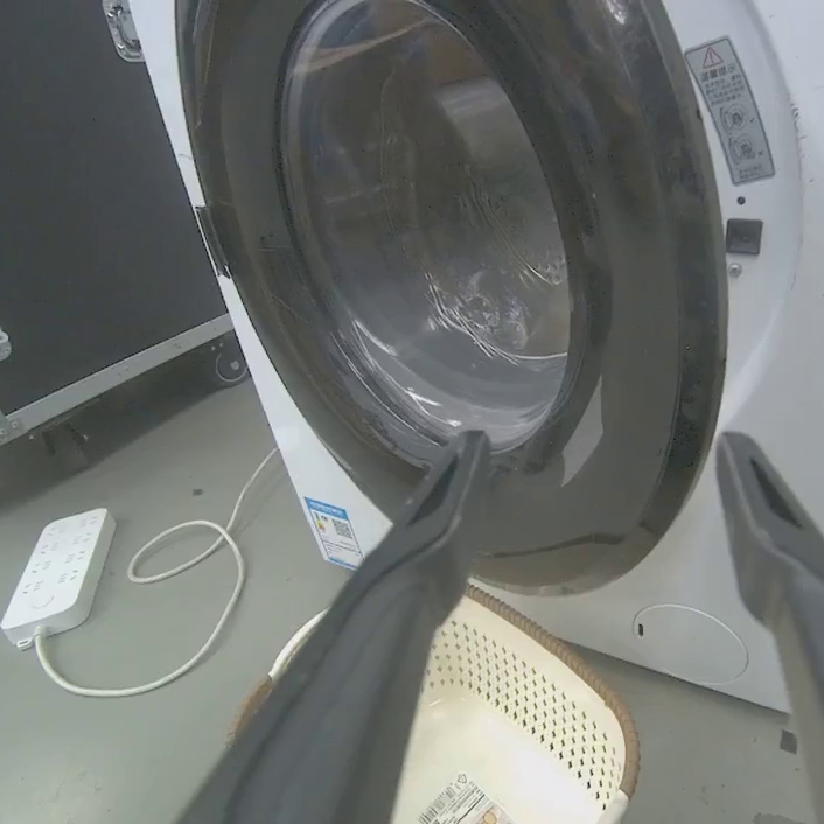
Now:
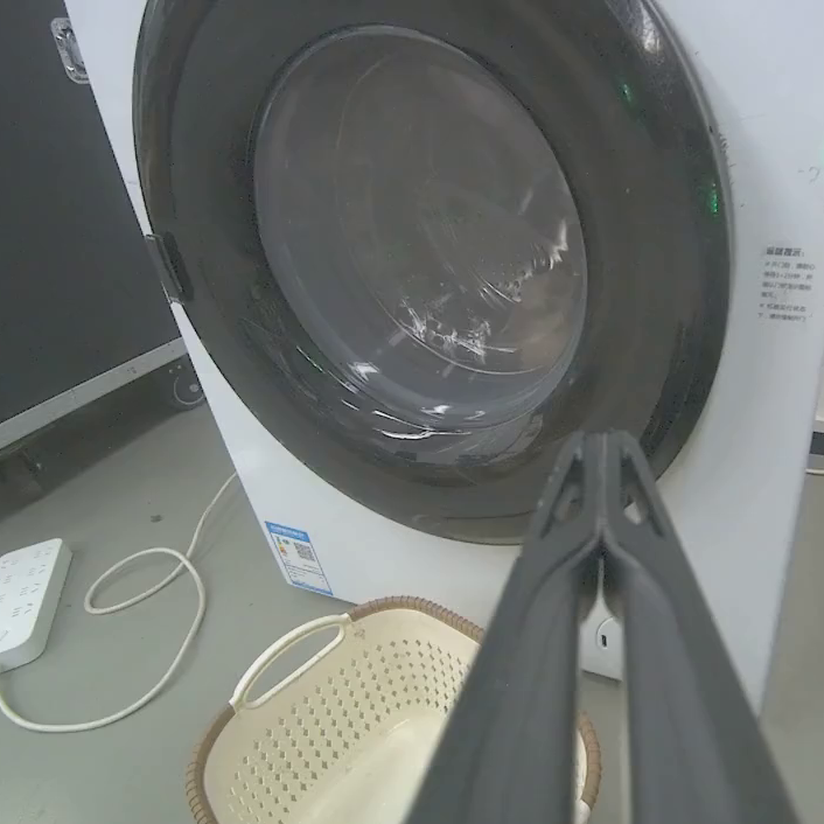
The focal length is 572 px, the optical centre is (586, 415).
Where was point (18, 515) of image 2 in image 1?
[65, 484]
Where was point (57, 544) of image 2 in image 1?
[102, 514]
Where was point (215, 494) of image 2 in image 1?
[255, 469]
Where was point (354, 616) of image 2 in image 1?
hidden
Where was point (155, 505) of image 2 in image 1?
[197, 479]
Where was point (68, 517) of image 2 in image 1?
[113, 488]
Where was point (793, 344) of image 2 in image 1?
out of view
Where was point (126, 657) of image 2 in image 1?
[167, 626]
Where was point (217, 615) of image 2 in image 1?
[255, 588]
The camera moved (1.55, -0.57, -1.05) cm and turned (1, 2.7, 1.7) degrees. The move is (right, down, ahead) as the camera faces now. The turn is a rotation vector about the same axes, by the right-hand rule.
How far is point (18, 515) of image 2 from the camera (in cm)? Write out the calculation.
Same point in image 1: (65, 484)
Lens distortion: too large to triangulate
Depth ≈ 98.0 cm
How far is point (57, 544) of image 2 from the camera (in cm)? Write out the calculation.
Same point in image 1: (102, 514)
Lens distortion: too large to triangulate
Depth ≈ 85.6 cm
